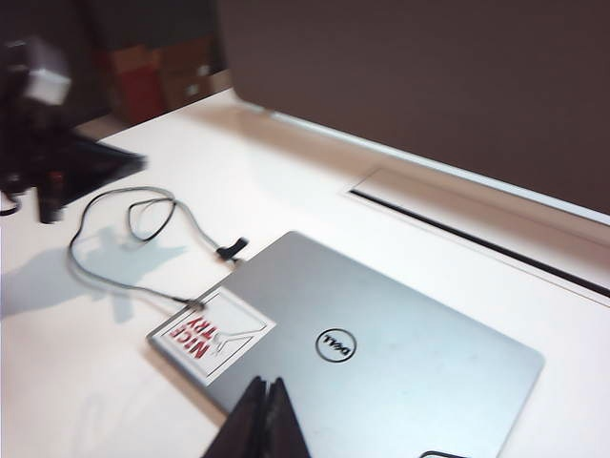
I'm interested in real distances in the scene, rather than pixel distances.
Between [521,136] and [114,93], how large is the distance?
2.83 m

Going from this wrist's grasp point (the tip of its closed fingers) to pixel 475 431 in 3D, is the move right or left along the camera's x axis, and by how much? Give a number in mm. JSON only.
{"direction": "right", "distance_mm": 143}

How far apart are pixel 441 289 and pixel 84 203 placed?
1.832 ft

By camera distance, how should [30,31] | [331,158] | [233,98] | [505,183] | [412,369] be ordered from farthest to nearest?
[30,31] > [233,98] > [331,158] > [505,183] > [412,369]

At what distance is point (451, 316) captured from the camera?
0.45m

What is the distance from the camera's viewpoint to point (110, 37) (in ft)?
8.58

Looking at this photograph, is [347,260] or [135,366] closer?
[135,366]

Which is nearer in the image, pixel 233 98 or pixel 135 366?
pixel 135 366

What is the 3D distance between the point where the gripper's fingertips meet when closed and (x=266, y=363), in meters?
0.34

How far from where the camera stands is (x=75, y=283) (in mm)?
544

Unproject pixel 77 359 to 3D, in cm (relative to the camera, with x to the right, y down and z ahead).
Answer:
(-24.1, 13.6, 45.1)

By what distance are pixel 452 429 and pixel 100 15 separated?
9.502 feet

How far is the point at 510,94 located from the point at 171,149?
595 mm

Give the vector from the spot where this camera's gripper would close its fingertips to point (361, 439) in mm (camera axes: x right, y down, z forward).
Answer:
(51, 136, 260)

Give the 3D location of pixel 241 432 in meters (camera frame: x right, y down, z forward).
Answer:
(-0.013, 0.038, 0.080)

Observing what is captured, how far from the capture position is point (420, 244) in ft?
1.90

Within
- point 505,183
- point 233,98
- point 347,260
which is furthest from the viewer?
point 233,98

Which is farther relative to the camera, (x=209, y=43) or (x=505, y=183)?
(x=209, y=43)

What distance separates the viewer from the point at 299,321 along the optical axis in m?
0.46

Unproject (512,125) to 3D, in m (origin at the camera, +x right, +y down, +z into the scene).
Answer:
(0.275, -0.139, 0.593)

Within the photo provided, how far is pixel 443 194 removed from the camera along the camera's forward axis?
0.67m

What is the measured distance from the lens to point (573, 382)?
0.41 metres

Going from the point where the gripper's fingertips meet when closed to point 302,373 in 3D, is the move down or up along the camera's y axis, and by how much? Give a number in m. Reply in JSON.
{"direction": "down", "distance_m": 0.099}

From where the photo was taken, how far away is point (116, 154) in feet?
1.35

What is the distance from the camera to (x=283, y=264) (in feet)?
1.73

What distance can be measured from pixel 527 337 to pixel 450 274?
11.1 centimetres

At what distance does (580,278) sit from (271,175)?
0.47 metres
